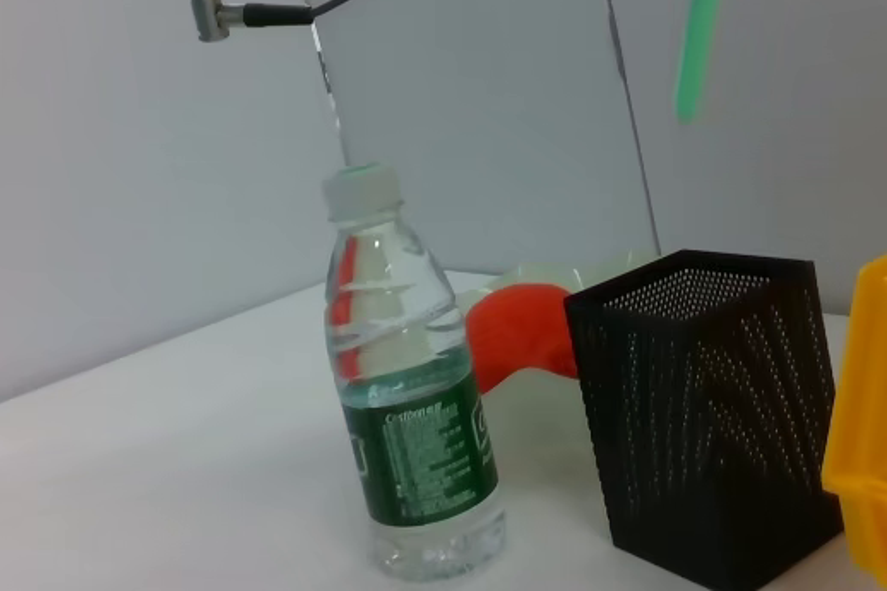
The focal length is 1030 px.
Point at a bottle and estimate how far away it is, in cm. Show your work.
Pixel: (398, 343)
Edges: (338, 386), (470, 357)
Size in the image = sqrt((470 - 338)**2 + (386 - 357)**2) = 135 px
Real size ~ 5.7 cm
Distance from the camera = focal length * real size / size in the image = 1030 * 5.7 / 135 = 43.5 cm
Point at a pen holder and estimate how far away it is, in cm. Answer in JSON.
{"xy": [702, 358], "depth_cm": 37.4}
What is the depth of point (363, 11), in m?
0.98
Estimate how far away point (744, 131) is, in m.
0.68
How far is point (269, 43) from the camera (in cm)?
103.0
